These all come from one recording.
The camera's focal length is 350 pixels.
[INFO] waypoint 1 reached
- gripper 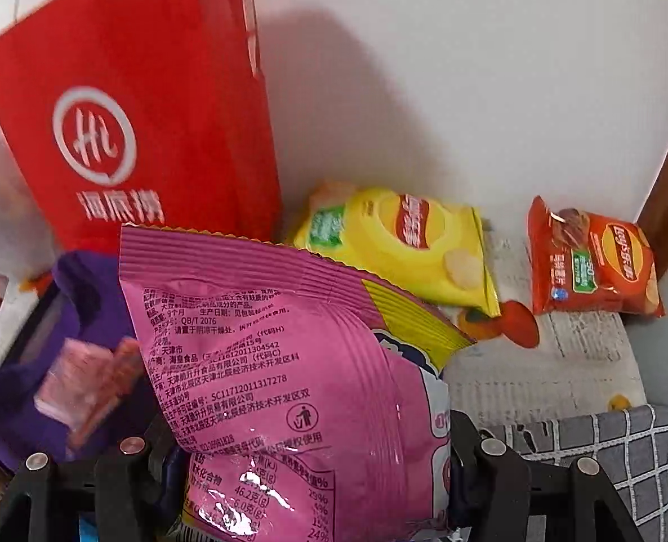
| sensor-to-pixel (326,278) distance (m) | 0.095 |
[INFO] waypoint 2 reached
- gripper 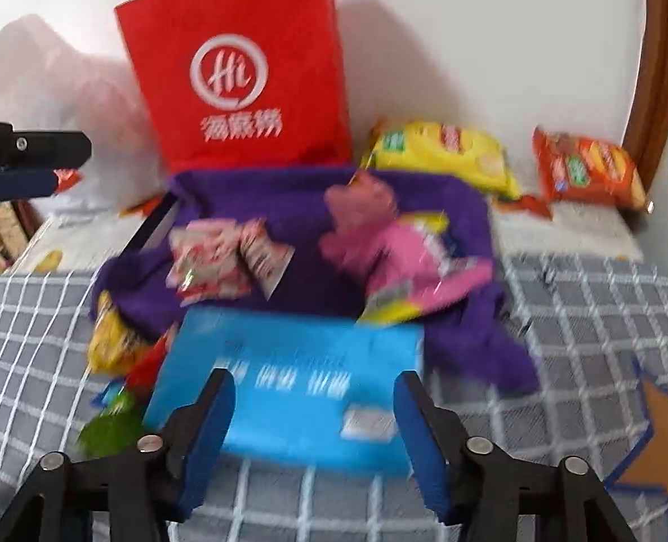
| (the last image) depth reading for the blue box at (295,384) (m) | 0.176 |
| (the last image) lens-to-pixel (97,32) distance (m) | 0.342 |
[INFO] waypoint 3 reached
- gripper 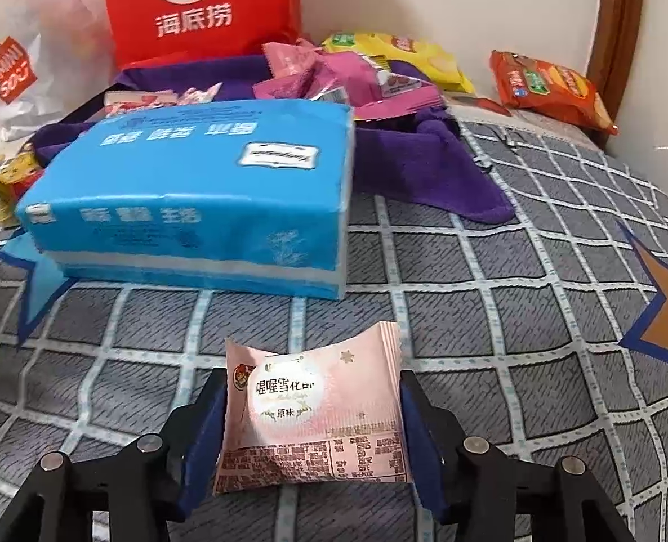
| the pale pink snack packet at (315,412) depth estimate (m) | 0.095 |
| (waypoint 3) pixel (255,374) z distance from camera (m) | 0.104 |
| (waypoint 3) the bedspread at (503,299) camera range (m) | 0.147 |
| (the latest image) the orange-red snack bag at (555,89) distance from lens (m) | 0.340 |
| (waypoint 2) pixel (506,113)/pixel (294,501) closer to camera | pixel (294,501) |
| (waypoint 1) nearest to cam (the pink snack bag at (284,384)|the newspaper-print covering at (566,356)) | pink snack bag |
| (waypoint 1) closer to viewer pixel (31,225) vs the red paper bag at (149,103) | red paper bag at (149,103) |
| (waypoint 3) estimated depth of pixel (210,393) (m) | 0.093 |
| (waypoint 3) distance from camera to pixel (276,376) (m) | 0.102 |
